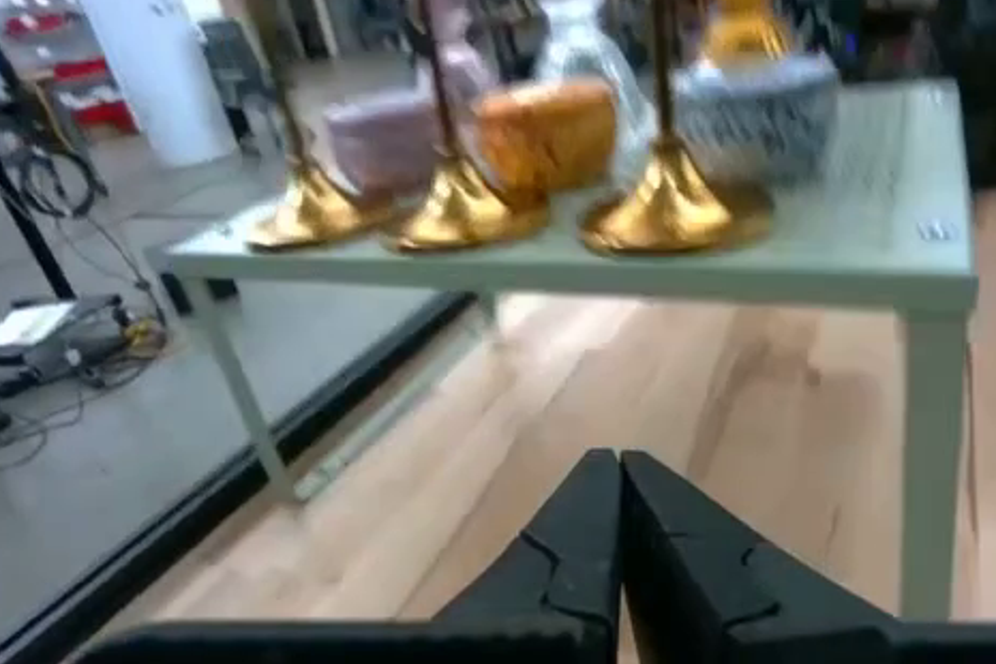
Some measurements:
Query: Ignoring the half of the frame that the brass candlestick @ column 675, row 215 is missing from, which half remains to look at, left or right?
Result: Right.
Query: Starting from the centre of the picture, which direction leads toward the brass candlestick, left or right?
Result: Right.
